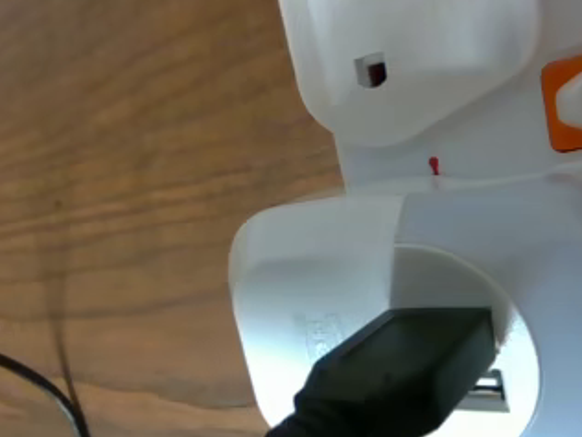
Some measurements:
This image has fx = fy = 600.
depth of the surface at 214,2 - 0.163 meters
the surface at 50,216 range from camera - 0.222 meters
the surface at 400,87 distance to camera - 0.113 meters
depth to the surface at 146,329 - 0.208 meters
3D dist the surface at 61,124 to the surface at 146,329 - 0.076 meters
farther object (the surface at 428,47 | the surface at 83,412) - the surface at 83,412
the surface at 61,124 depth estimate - 0.207 meters
